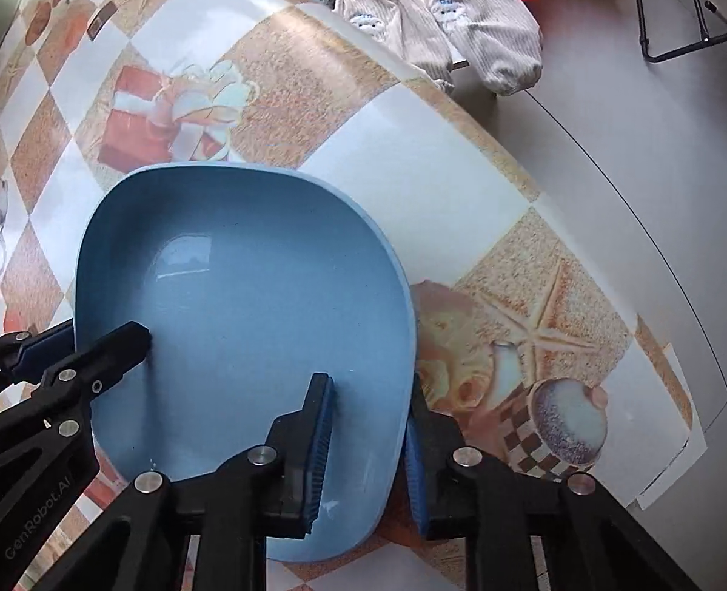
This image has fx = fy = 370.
Give me the direct distance from the blue plate at (179,251) to pixel (452,462).
a) 19 cm
b) 5 cm
c) 12 cm
d) 7 cm
c
How far is pixel (631,108) from me, looking through this camera?
a) 254 cm
b) 523 cm
c) 123 cm
d) 60 cm
d
So how far is pixel (631,108) from pixel (624,221)?
a) 27 cm
b) 13 cm
a
